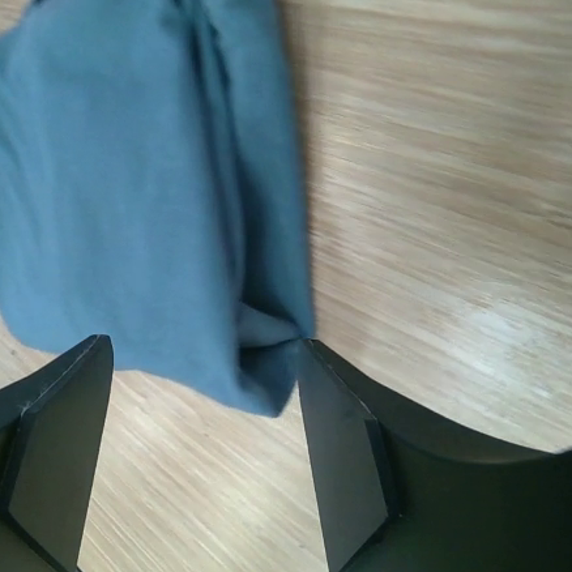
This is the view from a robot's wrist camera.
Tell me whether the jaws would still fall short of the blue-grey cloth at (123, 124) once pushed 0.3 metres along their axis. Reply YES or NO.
NO.
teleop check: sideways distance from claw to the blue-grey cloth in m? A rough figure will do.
0.03 left
